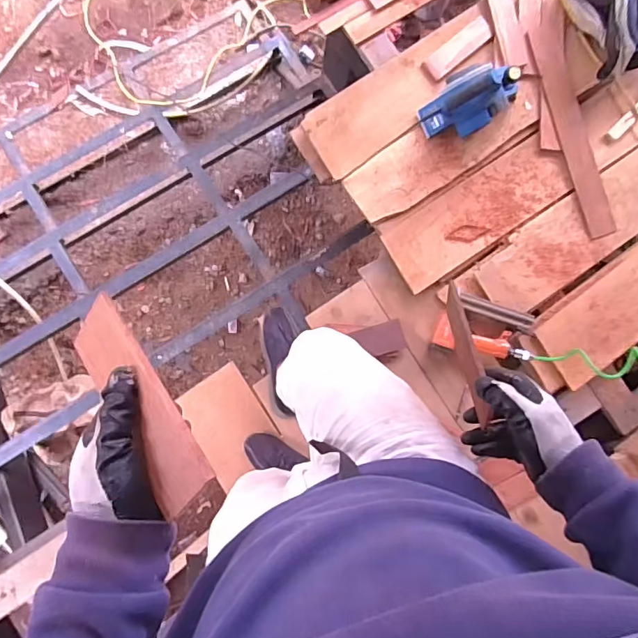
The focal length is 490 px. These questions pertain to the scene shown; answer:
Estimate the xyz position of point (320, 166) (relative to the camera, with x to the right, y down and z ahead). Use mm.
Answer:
(3, -407, 1313)

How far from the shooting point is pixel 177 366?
1.90 metres

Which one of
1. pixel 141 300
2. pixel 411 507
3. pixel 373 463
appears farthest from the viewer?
pixel 141 300

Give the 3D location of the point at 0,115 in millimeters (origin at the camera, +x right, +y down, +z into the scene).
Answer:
(-1234, -788, 1884)

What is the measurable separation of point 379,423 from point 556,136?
1.15 m

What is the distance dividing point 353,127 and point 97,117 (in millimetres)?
1160

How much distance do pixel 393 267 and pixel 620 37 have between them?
0.81 metres

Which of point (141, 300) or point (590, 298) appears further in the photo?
point (141, 300)

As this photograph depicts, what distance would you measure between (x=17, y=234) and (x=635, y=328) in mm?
2074

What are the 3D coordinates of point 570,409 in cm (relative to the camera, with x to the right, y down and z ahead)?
(67.6, 24.4, 132.8)

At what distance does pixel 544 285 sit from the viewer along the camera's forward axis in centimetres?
130.6

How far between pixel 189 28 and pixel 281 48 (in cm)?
40.5

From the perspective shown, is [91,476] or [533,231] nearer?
[91,476]

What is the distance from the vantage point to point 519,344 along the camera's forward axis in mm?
1281

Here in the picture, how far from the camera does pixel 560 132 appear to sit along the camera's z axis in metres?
1.35

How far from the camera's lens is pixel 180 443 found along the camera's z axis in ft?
1.15

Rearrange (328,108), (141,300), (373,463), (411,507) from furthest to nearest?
(141,300), (328,108), (373,463), (411,507)

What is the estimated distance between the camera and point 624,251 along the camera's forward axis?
4.419ft

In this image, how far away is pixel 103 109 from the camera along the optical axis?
6.253 feet

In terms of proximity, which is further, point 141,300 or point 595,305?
point 141,300

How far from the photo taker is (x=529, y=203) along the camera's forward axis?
133.4cm

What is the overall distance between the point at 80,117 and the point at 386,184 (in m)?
1.33

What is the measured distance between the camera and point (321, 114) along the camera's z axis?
50.78 inches
